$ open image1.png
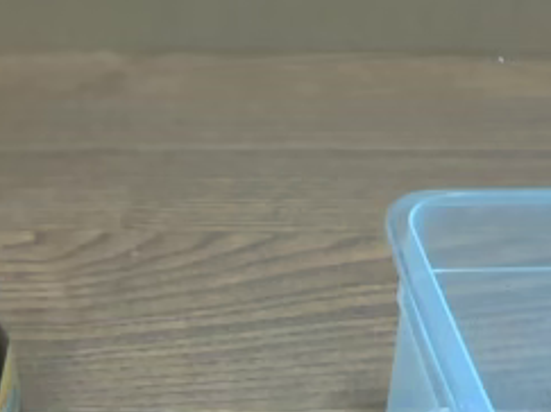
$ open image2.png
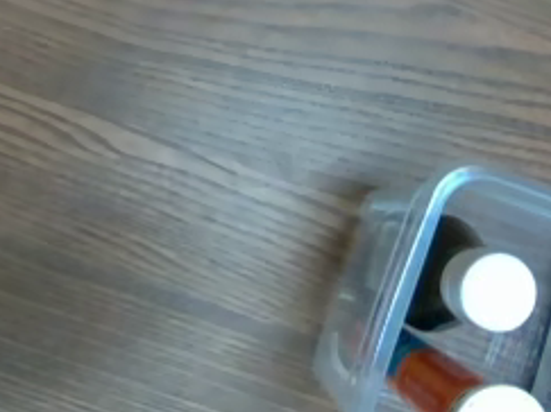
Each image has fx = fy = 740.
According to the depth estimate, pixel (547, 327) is 42 cm from the camera.
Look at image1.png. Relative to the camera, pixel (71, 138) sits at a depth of 48 cm.
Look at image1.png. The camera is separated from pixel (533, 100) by 56 cm.
